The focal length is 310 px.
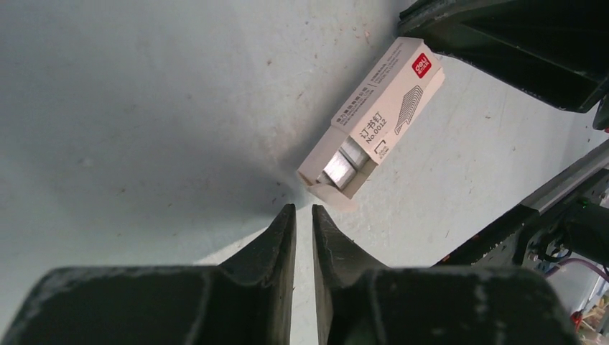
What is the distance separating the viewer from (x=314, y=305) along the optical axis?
19.1 cm

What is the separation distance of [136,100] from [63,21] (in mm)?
27

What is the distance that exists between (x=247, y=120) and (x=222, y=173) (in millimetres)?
24

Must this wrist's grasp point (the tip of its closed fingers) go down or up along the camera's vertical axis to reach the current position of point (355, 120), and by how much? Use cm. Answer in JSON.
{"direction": "up", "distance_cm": 4.1}

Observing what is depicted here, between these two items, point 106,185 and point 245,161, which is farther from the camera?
point 245,161

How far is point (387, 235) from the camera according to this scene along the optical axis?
20.6 cm

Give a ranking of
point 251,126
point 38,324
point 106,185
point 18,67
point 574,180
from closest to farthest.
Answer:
point 38,324 < point 18,67 < point 106,185 < point 251,126 < point 574,180

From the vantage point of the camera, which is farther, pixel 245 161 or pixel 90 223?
pixel 245 161

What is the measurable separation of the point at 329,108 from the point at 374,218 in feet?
0.27

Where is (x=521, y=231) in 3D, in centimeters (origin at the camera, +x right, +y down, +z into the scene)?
(22.8, 6.1, 32.5)

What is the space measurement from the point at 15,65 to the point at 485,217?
31.7cm

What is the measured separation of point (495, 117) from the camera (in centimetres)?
22.5

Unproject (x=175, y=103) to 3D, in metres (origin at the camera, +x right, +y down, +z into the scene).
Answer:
(-0.046, -0.025, 0.109)

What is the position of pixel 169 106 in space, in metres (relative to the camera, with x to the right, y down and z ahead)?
(-0.048, -0.023, 0.108)

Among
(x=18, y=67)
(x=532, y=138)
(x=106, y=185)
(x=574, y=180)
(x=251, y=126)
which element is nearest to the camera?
(x=18, y=67)

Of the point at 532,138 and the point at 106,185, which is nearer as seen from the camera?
the point at 106,185

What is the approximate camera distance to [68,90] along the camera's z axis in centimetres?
9.2

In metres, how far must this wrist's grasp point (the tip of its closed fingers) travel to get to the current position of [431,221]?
0.13

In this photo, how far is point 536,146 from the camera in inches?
11.00

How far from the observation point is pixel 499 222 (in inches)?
12.29

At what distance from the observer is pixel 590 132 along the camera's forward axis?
34.1 cm

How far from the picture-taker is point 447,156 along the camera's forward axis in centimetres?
21.0

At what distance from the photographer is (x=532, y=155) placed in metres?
0.28

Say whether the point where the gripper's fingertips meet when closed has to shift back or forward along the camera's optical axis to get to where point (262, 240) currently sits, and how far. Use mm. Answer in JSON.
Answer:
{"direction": "back", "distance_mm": 52}

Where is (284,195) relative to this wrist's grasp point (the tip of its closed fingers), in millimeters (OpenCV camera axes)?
(-9, -7, -1)

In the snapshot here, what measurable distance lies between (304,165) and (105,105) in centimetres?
7.9

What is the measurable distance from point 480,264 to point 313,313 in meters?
0.20
